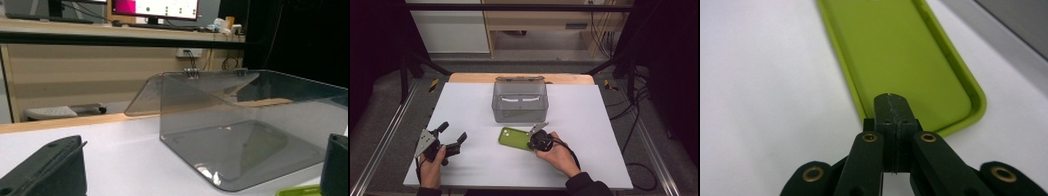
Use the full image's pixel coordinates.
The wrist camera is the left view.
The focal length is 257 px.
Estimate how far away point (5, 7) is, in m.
1.77
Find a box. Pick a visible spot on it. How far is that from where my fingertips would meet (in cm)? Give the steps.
Where the fingertips would meet: at (197, 146), depth ≈ 11.4 cm
Box: at (248, 130), depth ≈ 24.8 cm
Ahead = object depth - fingertip depth = 24.8 - 11.4 = 13.4 cm
Right of the fingertips ≈ 6.1 cm
Down from the fingertips ≈ -0.7 cm
Straight-line distance = √(ahead² + right² + down²) = √(13.4² + 6.1² + (-0.7)²) = 14.7 cm
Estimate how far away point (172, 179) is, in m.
0.29
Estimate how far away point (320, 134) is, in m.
0.32
